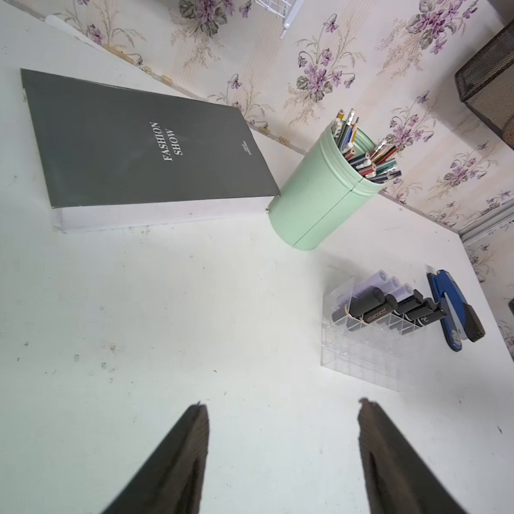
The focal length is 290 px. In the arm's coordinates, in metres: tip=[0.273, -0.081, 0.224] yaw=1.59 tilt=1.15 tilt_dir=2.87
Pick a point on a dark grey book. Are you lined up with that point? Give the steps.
Dark grey book: at (147, 157)
Spot straight below the gripper: (149, 446)
Gap right in the image ≈ -0.076 m
Gap up in the image ≈ 0.262 m
Image right, in the arm's axes = (cos(yaw), sin(yaw)) = (cos(1.59), sin(1.59)) = (-0.019, 1.000)
Image up, in the arm's axes = (-sin(yaw), cos(yaw)) = (-1.000, -0.019)
Move = gap right × image right + gap up × image up = -0.076 × (-0.019, 1.000) + 0.262 × (-1.000, -0.019) = (-0.261, -0.081) m
New position = tip + move = (0.273, -0.081) + (-0.261, -0.081) = (0.012, -0.162) m
Distance to move = √((-0.261)² + (-0.081)²) = 0.273 m
Lined up (within 0.02 m)? 0.273 ≥ 0.02, so no
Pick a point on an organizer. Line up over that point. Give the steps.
Organizer: at (364, 350)
Spot straight below the gripper: (149, 446)
Gap right in the image ≈ 0.264 m
Gap up in the image ≈ 0.115 m
Image right, in the arm's axes = (cos(yaw), sin(yaw)) = (cos(1.59), sin(1.59)) = (-0.019, 1.000)
Image up, in the arm's axes = (-sin(yaw), cos(yaw)) = (-1.000, -0.019)
Move = gap right × image right + gap up × image up = 0.264 × (-0.019, 1.000) + 0.115 × (-1.000, -0.019) = (-0.120, 0.262) m
New position = tip + move = (0.273, -0.081) + (-0.120, 0.262) = (0.153, 0.181) m
Distance to move = √((-0.120)² + 0.262²) = 0.288 m
Lined up before the move (within 0.02 m)? 0.288 ≥ 0.02, so no
